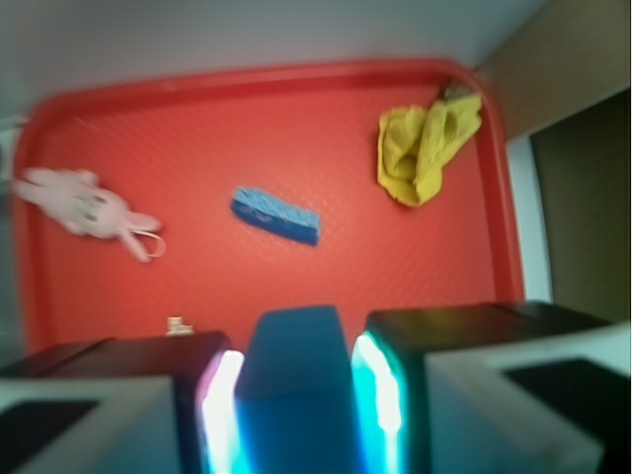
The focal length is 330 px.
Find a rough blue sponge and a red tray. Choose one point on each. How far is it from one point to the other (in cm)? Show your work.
Rough blue sponge: at (276, 215), depth ≈ 26.5 cm
Red tray: at (247, 77), depth ≈ 27.0 cm
Gap in the image plane ≈ 12.0 cm
Depth gap = 27.0 - 26.5 = 0.5 cm
Total distance = sqrt(gap in the image plane^2 + depth gap^2) = sqrt(12.0^2 + 0.5^2) = 12.0 cm
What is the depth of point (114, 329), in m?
0.266
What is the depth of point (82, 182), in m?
0.257
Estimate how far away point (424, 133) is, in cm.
25.7
